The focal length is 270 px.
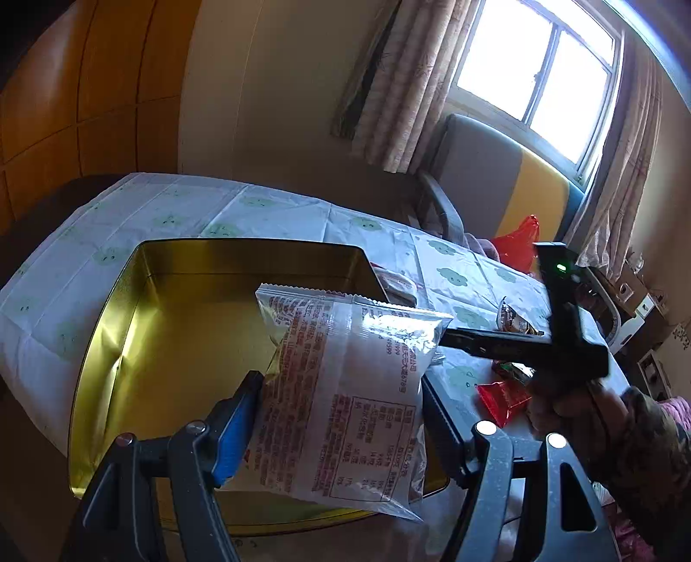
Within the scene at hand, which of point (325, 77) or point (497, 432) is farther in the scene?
point (325, 77)

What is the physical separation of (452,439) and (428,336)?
0.054 m

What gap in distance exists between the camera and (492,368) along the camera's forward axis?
0.309m

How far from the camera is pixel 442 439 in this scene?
0.255 ft

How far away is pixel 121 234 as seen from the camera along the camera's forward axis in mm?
313

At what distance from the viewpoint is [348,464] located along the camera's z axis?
0.087 metres

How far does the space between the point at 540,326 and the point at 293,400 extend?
54.0 cm

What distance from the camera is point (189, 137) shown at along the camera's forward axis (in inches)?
47.15

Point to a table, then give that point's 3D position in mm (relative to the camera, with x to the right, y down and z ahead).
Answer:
[268, 212], at (-124, -157, 433)

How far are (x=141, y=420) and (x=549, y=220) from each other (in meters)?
1.594

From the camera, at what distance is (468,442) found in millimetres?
65

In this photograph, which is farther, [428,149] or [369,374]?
[428,149]

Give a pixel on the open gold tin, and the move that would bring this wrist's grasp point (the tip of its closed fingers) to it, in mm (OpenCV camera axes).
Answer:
[129, 328], offset (-221, -8, 84)

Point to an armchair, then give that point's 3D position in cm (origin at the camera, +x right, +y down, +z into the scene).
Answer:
[488,182], at (66.7, -54.0, 97.0)

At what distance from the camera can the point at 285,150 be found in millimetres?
1249

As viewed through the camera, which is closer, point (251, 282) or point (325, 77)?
point (251, 282)

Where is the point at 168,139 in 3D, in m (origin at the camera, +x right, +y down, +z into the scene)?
(-1.011, -0.963, 1.104)

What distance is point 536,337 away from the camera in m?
0.158

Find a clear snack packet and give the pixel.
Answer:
(345, 389)

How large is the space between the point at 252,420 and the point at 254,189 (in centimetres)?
50.4

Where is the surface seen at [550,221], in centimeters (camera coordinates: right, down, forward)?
(108.8, -42.0, 100.3)
